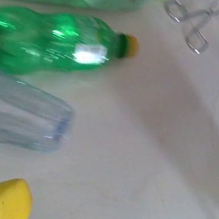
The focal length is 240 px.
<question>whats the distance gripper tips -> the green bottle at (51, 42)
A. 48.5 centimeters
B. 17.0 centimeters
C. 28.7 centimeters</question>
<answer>B</answer>
